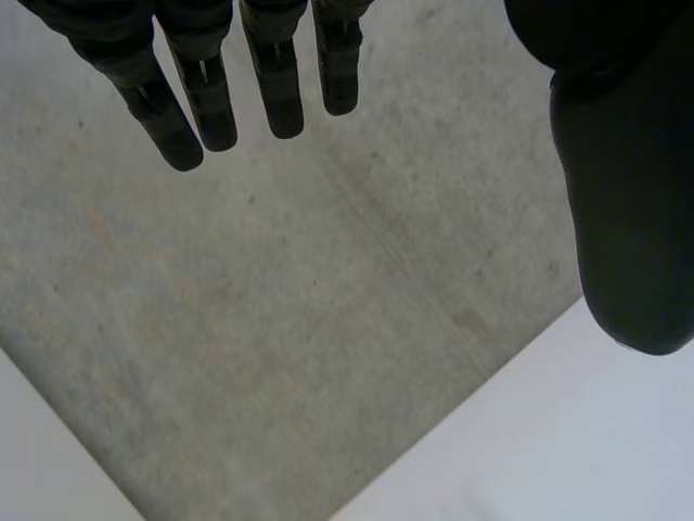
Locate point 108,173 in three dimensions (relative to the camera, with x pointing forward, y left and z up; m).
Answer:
(0.652, 0.369, 0.140)

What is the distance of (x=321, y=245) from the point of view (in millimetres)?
699

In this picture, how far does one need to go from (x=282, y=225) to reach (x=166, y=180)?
0.193 m

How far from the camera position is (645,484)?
1.435 ft

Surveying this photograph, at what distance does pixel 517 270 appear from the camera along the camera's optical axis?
74.6cm

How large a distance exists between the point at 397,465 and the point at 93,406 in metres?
0.480

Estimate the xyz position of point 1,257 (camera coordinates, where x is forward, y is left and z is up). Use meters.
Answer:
(0.626, 0.514, 0.009)

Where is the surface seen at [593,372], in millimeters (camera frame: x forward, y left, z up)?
(604, -351, -155)

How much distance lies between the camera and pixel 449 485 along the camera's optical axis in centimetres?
58.8

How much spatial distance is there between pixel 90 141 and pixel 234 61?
25.7cm

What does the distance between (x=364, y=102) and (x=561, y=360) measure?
1.719 ft

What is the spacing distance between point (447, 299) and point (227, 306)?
1.197 ft

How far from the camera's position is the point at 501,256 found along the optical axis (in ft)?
2.437

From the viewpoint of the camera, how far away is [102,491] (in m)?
0.602

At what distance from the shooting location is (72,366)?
2.087 feet

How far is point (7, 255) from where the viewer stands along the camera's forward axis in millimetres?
627

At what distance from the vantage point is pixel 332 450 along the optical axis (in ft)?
2.261

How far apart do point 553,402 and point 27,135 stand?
86.9 cm
